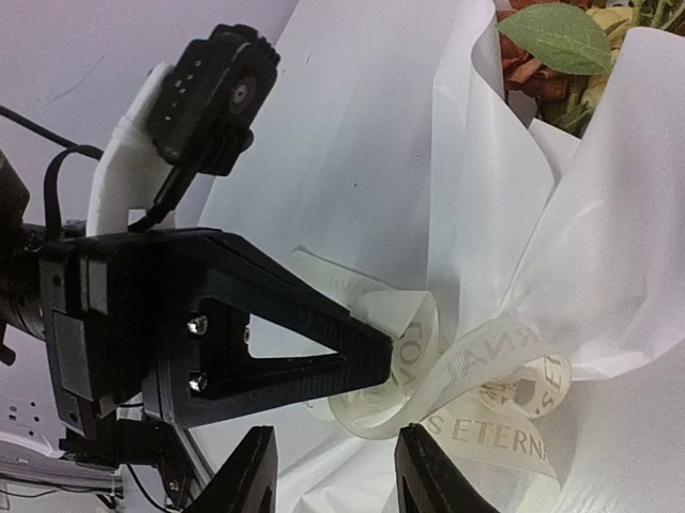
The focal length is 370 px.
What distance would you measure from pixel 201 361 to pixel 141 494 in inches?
23.43

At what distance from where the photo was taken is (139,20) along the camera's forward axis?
454mm

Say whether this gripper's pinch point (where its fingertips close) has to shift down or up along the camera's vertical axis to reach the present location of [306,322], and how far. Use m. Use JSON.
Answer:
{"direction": "up", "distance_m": 0.031}

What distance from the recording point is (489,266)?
0.134 metres

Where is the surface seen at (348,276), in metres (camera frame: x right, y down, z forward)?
(0.010, 0.014, 0.281)

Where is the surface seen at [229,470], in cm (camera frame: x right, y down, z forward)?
(-2.3, 4.7, 6.9)

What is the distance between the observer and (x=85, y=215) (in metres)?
0.472

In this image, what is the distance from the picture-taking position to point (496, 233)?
132 millimetres

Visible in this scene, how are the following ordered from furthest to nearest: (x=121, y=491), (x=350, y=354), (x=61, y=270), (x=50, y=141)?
(x=121, y=491) → (x=50, y=141) → (x=350, y=354) → (x=61, y=270)

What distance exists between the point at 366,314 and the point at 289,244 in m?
0.233

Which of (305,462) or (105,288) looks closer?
(105,288)

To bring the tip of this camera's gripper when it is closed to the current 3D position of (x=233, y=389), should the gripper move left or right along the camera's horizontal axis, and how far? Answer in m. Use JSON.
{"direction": "left", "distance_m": 0.037}

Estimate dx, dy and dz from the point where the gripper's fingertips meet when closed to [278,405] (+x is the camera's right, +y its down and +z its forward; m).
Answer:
(-0.021, -0.001, 0.024)

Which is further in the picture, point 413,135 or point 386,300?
point 413,135

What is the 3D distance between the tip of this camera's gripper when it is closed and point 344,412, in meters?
0.034

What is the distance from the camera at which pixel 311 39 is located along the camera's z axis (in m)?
0.472

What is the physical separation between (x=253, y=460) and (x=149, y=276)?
0.211 ft

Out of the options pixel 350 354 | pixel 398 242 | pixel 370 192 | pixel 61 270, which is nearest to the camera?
pixel 61 270

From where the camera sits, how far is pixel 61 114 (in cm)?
41.7

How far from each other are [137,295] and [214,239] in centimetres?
3.8

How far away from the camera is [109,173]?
0.111m

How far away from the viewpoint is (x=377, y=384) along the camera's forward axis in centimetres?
11.8

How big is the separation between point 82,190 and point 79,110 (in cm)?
12.4

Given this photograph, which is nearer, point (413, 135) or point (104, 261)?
point (104, 261)

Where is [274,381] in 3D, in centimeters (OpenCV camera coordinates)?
(-2.0, 4.2, 12.0)

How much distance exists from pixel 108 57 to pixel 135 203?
0.512 meters

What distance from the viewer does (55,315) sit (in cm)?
8.9
